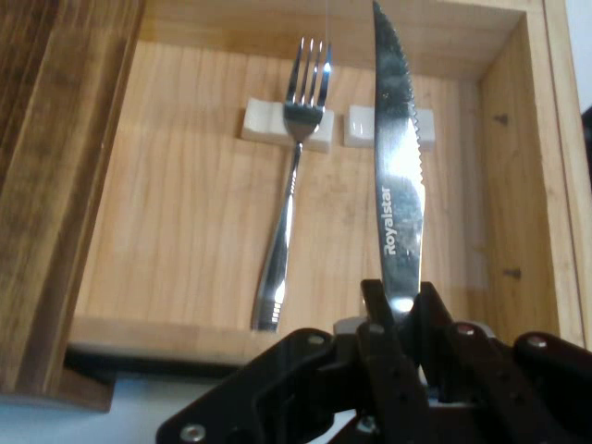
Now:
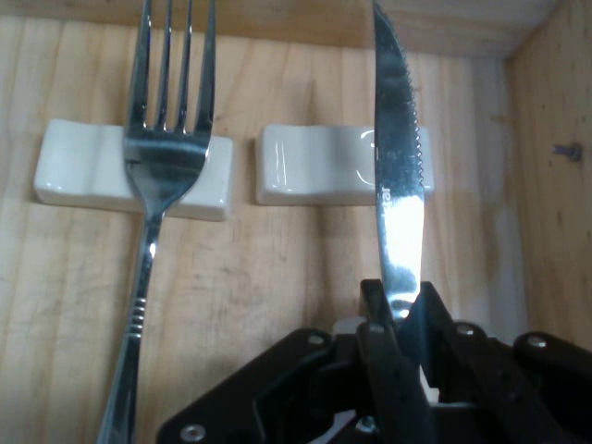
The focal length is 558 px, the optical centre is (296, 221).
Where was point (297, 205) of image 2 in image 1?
[364, 147]
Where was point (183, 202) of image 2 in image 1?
[310, 138]
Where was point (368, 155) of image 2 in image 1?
[402, 122]
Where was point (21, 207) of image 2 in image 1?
[232, 140]
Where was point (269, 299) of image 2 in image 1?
[350, 190]
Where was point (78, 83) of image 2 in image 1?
[255, 85]
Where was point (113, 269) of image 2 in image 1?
[275, 171]
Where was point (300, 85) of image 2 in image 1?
[366, 90]
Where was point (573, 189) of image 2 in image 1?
[504, 138]
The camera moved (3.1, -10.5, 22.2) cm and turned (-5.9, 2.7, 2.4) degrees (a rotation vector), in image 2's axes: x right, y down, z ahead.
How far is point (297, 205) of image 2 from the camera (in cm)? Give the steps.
Match in image 1: (364, 147)
Lens distortion: small
Without the rotation = (364, 147) rotated by (5.9, -2.7, -2.4) degrees = (334, 86)
Disparity in y = 86 − 205 = -119 px
Pixels from centre = 86 − 221 = -135 px
Depth = (focal length × move down − pixels from centre × move ahead) ÷ disparity = (558 × (-10.5) − (-135) × 22.2) ÷ (-119) = (-5859 − (-2997)) ÷ (-119) = -2862 ÷ (-119) = 24.1 cm
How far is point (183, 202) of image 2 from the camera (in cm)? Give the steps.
Match in image 1: (310, 138)
Lens distortion: small
Without the rotation = (310, 138) rotated by (5.9, -2.7, -2.4) degrees = (279, 78)
Disparity in y = 78 − 202 = -124 px
Pixels from centre = 78 − 221 = -143 px
Depth = (focal length × move down − pixels from centre × move ahead) ÷ disparity = (558 × (-10.5) − (-143) × 22.2) ÷ (-124) = (-5859 − (-3174.6)) ÷ (-124) = -2684.4 ÷ (-124) = 21.6 cm
